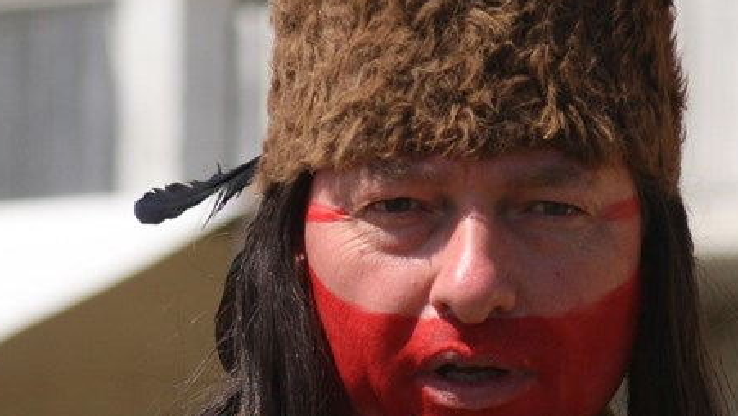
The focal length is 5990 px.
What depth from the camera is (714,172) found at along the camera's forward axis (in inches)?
683

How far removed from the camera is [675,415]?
743cm

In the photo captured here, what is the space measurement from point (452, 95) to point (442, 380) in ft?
1.10

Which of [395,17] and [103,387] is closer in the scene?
[395,17]

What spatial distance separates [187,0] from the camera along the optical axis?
54.7ft

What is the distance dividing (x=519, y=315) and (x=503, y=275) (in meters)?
0.07

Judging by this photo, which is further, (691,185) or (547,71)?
(691,185)

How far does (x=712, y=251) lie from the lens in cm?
1648

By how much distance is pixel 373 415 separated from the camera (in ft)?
23.4

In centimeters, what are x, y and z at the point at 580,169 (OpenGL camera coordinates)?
(25, 5, -713)

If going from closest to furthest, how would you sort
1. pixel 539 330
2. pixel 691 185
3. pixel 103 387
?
pixel 539 330, pixel 103 387, pixel 691 185

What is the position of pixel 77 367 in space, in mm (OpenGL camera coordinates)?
(-657, -360, -13526)

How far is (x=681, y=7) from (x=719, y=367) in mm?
9973

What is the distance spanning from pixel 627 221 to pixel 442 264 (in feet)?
1.16

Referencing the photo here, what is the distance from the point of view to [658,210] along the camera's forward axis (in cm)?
739

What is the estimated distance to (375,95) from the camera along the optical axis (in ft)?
23.3

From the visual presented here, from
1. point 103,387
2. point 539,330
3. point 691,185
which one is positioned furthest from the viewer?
point 691,185

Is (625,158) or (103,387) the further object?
(103,387)

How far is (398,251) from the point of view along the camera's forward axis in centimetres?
706

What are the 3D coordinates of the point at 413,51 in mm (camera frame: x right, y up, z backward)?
(52, 186, -7118)

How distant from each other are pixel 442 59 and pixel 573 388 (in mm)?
422

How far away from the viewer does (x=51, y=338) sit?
13581mm

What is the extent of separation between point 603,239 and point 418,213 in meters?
0.26
